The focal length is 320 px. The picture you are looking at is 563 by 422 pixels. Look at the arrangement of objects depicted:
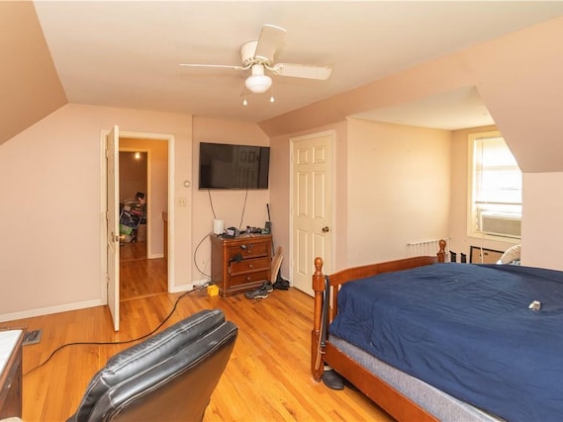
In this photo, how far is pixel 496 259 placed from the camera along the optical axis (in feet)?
13.3

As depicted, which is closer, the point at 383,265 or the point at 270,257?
the point at 383,265

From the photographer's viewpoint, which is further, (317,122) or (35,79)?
(317,122)

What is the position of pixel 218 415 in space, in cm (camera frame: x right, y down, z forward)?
(-40, 127, 196)

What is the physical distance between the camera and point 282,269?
184 inches

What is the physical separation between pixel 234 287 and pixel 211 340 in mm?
3175

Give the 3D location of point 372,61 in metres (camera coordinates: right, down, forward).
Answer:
(0.67, -1.11, 2.38)

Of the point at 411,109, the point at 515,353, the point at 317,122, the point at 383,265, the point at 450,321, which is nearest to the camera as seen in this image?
the point at 515,353

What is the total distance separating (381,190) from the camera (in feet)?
12.3

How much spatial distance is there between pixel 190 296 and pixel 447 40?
3.67 m

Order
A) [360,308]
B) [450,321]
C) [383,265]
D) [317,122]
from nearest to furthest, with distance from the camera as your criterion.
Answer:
[450,321] → [360,308] → [383,265] → [317,122]

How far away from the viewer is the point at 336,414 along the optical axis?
1.98m

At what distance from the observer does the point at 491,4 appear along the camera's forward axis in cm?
166

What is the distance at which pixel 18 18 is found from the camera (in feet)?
5.31

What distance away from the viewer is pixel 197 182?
430 cm

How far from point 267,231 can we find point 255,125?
1.59 metres

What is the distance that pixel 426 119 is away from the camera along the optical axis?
11.8 feet

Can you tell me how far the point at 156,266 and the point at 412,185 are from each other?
13.9ft

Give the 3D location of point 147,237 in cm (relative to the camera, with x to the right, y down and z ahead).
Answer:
(-257, 51, 599)

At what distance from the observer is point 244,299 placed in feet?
12.9

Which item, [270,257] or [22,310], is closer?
[22,310]

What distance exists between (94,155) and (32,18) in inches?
82.3

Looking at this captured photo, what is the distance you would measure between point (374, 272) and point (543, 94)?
1.61 metres
